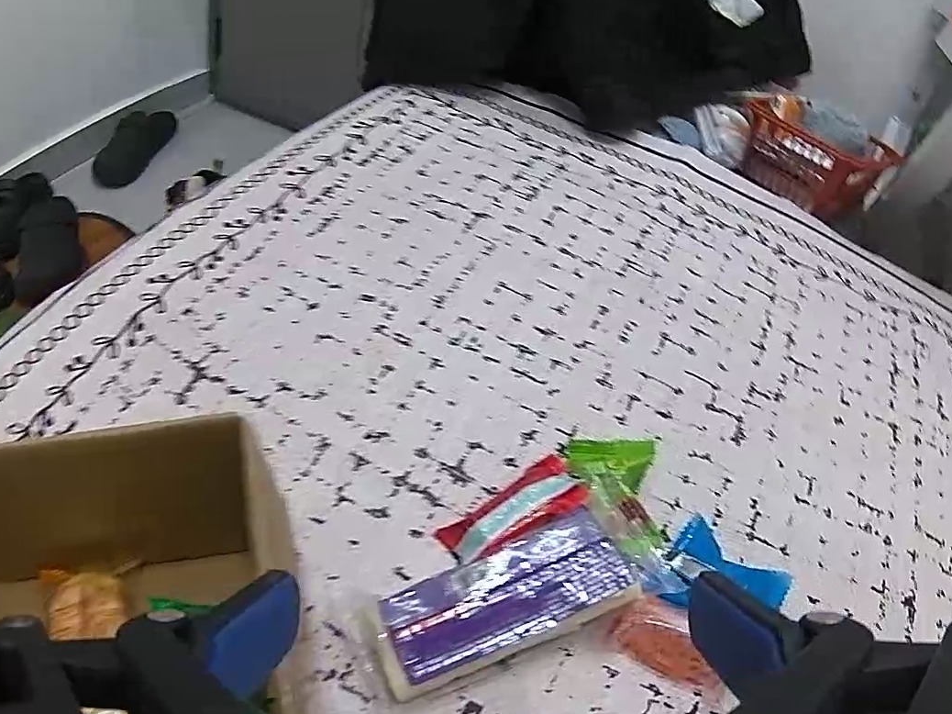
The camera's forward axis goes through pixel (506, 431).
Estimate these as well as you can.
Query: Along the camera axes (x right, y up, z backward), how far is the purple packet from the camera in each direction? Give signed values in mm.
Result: (25, -66, -277)
